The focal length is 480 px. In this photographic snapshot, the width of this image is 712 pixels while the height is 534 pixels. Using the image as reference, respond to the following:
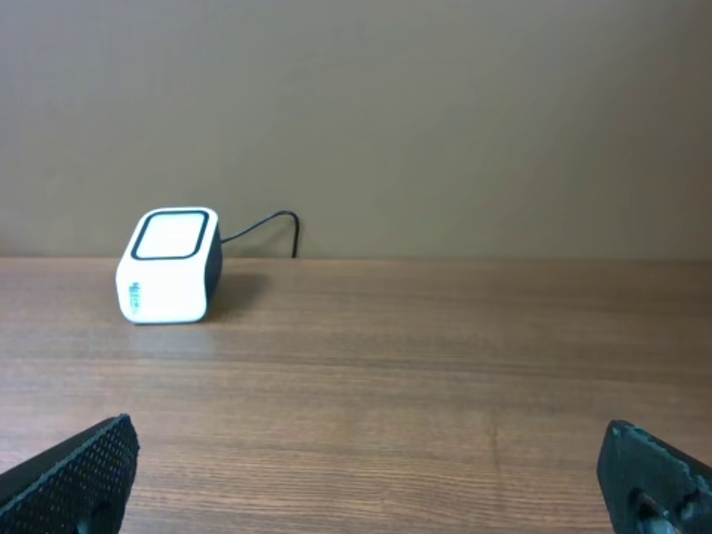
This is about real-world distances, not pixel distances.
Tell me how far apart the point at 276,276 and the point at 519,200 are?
0.32m

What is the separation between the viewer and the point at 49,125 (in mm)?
604

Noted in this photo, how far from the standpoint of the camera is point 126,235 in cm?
66.3

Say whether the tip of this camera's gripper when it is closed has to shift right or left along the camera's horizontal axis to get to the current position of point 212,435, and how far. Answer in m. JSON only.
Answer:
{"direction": "left", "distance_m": 0.108}

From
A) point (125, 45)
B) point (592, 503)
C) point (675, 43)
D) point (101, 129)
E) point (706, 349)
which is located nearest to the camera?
point (592, 503)

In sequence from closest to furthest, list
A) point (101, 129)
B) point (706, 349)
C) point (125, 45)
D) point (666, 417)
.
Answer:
1. point (666, 417)
2. point (706, 349)
3. point (125, 45)
4. point (101, 129)

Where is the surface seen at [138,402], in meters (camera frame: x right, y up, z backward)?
(-0.177, -0.111, -0.394)

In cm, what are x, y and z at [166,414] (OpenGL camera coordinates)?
(-14.8, -11.6, -38.0)

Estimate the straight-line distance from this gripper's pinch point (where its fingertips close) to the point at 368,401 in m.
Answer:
0.30

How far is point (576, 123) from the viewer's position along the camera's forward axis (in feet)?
1.81

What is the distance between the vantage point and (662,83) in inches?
20.63

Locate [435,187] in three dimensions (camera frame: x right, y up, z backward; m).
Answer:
(0.099, 0.099, -0.598)

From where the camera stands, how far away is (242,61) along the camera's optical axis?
1.810 feet

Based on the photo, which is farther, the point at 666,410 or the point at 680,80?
the point at 680,80

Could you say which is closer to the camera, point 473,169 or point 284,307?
point 284,307

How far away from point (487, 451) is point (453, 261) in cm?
32.1

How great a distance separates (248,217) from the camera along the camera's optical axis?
2.086ft

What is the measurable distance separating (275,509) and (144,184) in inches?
18.65

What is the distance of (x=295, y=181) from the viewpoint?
61.0 centimetres

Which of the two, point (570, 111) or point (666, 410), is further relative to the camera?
point (570, 111)

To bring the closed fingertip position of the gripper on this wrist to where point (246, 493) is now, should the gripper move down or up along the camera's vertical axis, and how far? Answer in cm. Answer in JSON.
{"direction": "down", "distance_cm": 11.1}

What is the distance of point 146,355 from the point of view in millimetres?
453

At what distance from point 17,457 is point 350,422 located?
238 mm

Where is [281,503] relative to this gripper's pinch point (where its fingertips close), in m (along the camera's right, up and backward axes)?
(-0.049, -0.114, -0.208)

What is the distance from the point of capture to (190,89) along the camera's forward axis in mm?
571

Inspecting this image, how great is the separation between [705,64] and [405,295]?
1.360 feet

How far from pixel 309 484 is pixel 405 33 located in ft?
1.50
